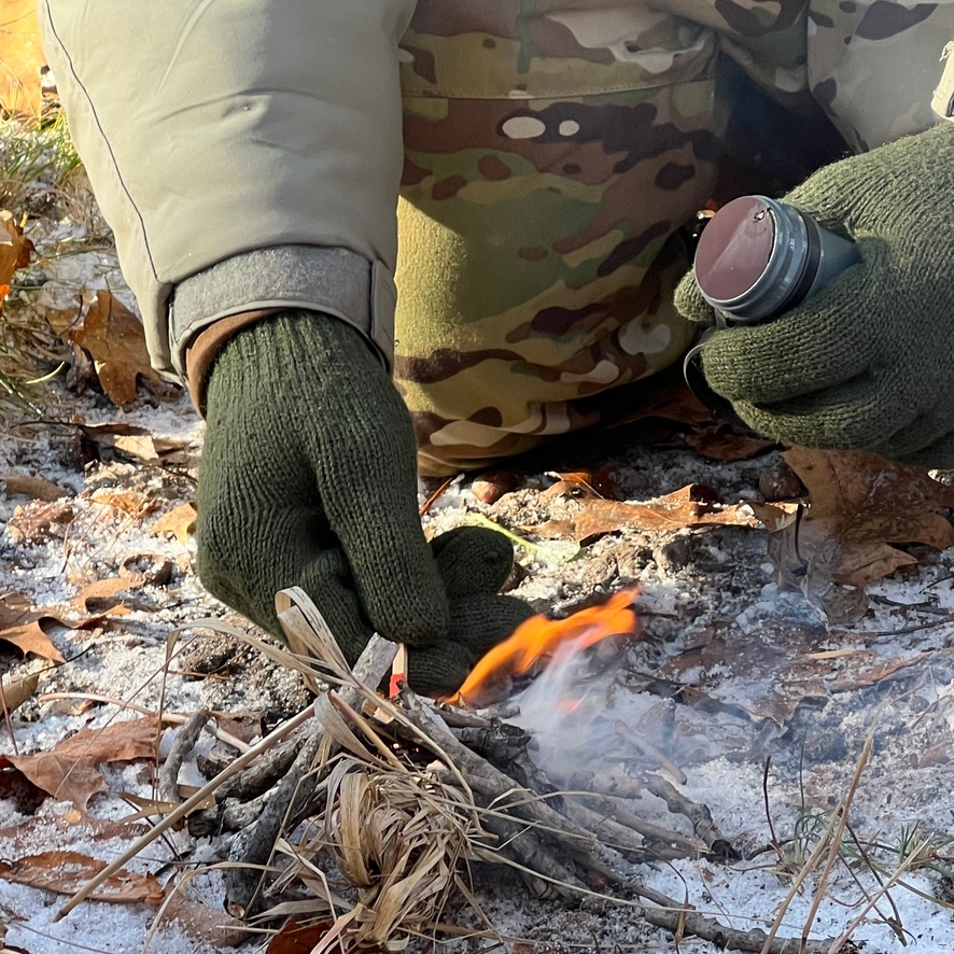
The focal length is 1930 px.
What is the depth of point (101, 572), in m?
1.04
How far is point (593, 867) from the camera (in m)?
0.76
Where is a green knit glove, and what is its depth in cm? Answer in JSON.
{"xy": [336, 504], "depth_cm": 84.3}
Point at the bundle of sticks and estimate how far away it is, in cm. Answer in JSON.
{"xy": [424, 812], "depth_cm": 74.2}
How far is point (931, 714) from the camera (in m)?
0.84
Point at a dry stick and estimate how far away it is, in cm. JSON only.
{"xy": [584, 851], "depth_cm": 76.3}
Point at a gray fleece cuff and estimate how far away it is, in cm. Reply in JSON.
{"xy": [286, 290], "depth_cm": 85.1}
